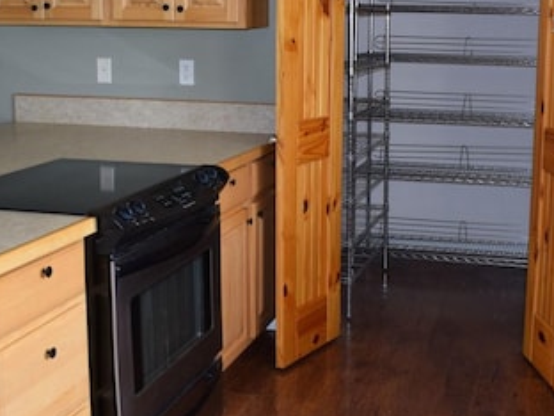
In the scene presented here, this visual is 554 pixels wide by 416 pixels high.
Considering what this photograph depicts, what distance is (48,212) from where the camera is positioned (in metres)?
2.30

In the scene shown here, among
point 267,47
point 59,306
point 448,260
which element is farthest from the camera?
point 448,260

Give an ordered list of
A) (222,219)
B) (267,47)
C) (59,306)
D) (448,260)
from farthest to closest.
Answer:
(448,260), (267,47), (222,219), (59,306)

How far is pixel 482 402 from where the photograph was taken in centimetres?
320

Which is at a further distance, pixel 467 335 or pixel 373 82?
pixel 373 82

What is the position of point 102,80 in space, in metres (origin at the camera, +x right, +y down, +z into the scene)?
(-0.79, -0.58, 4.06)

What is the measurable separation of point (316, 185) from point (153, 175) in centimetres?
91

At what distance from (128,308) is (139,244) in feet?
0.58

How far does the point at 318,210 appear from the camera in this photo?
141 inches

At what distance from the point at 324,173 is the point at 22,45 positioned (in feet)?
5.28

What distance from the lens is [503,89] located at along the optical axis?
4988mm

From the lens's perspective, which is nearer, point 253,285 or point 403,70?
point 253,285

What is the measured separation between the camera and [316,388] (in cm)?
336

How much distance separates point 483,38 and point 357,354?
2243mm

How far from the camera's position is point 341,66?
3.59 meters

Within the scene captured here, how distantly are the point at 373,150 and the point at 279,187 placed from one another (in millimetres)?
1728

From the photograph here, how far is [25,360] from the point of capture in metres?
2.11

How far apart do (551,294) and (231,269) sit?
1.22 meters

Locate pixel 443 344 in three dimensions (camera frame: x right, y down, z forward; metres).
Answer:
(0.72, 0.59, 3.79)

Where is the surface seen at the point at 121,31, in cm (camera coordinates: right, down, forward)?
(-69, -79, 398)

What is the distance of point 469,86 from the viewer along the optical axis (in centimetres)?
505

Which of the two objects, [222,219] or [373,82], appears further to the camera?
[373,82]

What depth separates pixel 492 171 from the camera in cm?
480
